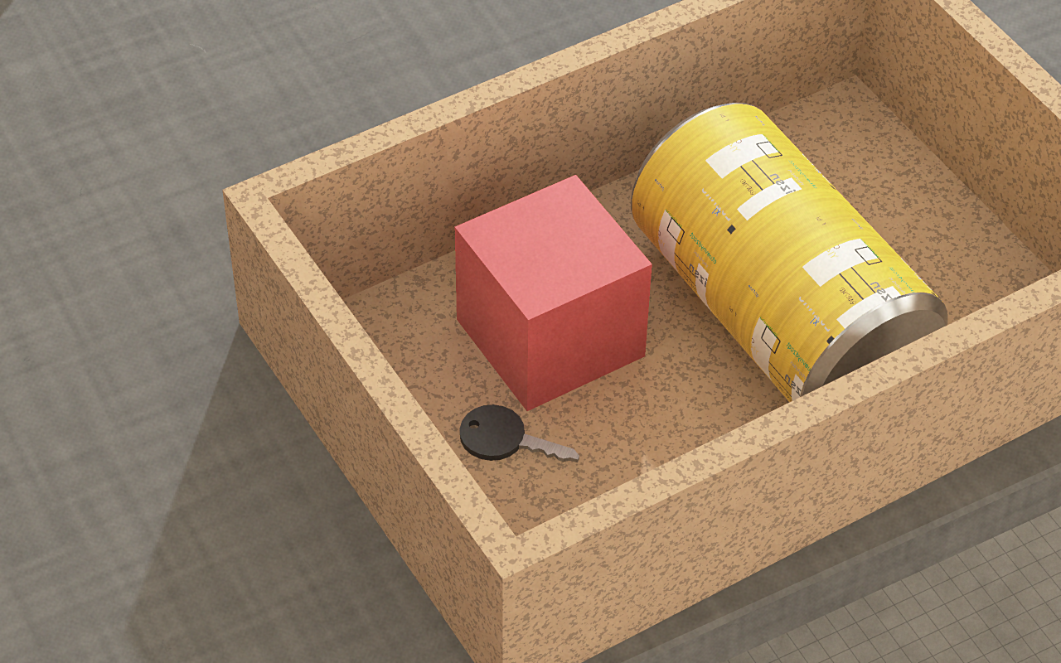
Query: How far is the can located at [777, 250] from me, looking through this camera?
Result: About 86.8 cm
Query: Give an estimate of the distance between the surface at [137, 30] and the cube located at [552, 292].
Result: About 27.3 cm
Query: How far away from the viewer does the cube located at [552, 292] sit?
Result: About 86.6 cm
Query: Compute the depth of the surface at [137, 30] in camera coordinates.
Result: About 103.6 cm
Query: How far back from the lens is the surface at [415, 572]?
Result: About 84.9 cm
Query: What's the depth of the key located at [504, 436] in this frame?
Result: About 88.6 cm
